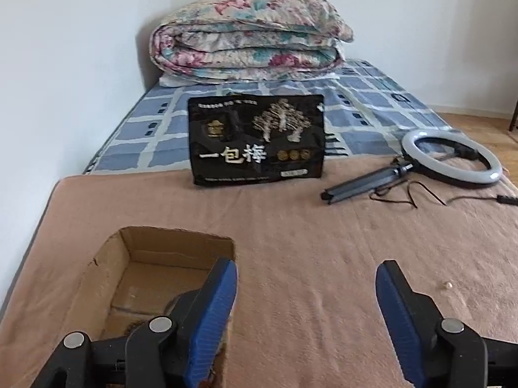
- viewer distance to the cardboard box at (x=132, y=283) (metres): 0.339
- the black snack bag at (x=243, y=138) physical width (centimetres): 14.9
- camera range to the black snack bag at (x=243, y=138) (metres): 0.509
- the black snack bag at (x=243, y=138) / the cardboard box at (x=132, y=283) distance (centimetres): 29.2
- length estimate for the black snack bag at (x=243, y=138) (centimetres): 23.3
